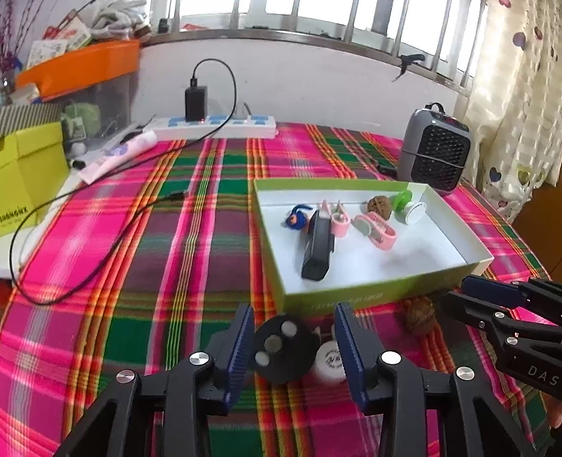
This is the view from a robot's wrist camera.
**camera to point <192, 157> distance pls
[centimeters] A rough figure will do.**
37 cm.

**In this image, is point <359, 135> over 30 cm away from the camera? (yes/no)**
Yes.

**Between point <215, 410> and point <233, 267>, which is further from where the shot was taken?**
Point <233, 267>.

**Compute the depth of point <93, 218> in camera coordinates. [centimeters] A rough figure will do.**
24 cm.

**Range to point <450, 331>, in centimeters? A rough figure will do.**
18 cm.

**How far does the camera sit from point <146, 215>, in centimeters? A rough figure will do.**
25 cm.

